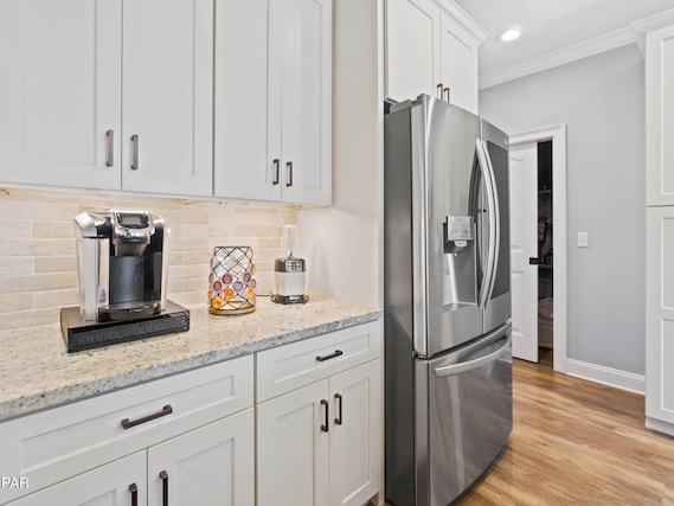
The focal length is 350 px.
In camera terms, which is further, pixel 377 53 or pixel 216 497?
pixel 377 53

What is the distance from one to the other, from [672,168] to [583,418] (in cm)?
168

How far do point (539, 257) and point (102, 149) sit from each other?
3.95m

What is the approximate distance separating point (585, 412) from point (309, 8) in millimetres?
3064

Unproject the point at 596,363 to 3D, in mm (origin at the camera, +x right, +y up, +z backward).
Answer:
(2159, -920, -3051)

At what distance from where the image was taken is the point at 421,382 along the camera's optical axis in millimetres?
1494

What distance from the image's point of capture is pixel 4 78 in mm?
915

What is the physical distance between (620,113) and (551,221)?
1300 millimetres

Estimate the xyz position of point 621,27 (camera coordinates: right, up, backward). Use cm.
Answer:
(214, 170, -277)

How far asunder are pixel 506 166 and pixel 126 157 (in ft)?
6.20

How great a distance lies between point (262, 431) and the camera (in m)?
1.14

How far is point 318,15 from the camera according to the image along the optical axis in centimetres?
170

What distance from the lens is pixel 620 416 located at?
8.20 ft

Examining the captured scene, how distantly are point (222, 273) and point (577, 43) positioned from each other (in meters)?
3.40

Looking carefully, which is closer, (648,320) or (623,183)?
(648,320)

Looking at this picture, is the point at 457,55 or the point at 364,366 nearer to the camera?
the point at 364,366

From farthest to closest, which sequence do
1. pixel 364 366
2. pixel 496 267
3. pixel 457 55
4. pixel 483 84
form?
pixel 483 84
pixel 457 55
pixel 496 267
pixel 364 366

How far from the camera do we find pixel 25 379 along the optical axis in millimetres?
779

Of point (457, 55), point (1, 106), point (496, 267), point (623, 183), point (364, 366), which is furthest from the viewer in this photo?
point (623, 183)

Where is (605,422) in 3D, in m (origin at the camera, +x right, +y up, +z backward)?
(1.77, -1.12, -2.42)

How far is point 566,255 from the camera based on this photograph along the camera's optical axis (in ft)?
10.4

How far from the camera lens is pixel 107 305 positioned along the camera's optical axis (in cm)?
106

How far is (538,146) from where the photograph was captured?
370cm
